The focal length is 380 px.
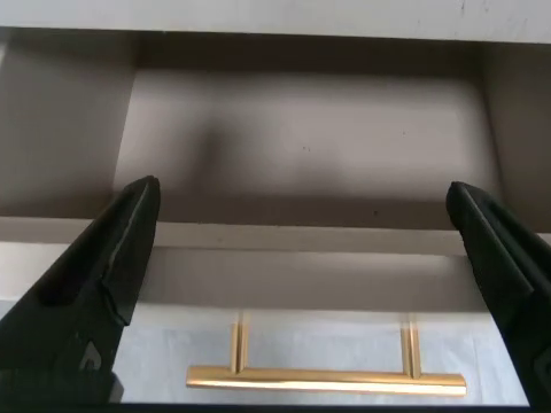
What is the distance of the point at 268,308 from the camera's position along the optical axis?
130 millimetres

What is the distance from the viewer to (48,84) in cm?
21.2

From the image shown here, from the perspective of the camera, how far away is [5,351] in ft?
0.24

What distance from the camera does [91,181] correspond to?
26.0 centimetres

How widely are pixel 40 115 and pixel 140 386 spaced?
523 mm

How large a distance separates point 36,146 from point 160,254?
124 millimetres

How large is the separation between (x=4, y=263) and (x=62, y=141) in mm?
118

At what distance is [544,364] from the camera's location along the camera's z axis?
83 mm

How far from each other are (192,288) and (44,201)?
133mm

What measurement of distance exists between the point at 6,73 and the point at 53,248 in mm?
105

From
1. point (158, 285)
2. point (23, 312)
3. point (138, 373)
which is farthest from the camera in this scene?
point (138, 373)

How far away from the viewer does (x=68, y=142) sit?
0.769ft

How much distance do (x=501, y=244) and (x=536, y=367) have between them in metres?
0.03

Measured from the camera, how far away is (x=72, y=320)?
77mm

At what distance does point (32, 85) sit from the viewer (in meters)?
0.20

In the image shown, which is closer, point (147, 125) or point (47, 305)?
point (47, 305)

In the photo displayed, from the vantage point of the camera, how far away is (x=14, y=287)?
0.13 meters

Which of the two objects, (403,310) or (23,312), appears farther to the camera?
(403,310)

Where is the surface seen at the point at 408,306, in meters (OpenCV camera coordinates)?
(0.046, 0.035, 0.131)

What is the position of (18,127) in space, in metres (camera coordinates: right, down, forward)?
(-0.131, -0.040, 0.192)

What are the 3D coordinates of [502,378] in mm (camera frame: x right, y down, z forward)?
(372, 282, 612)

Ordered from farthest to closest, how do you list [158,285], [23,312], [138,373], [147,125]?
[138,373], [147,125], [158,285], [23,312]
